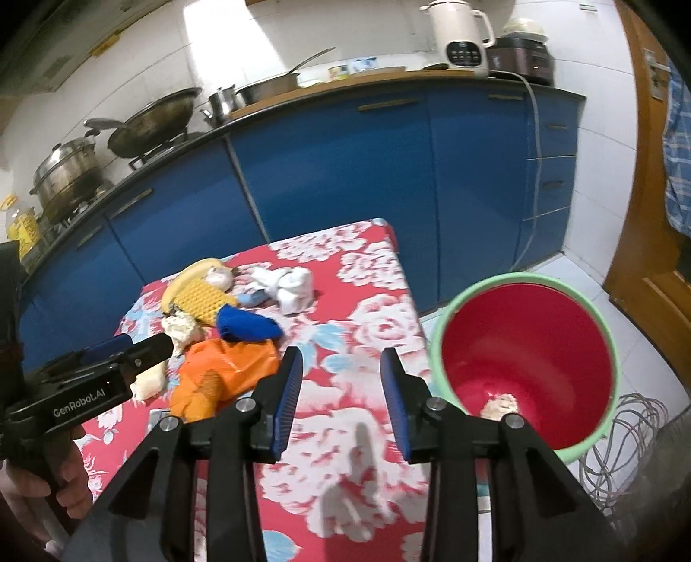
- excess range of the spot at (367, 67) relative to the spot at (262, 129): 12.0 inches
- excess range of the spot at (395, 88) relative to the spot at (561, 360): 7.6 inches
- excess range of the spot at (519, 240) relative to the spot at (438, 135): 11.2 inches
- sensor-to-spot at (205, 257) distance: 24.2 inches
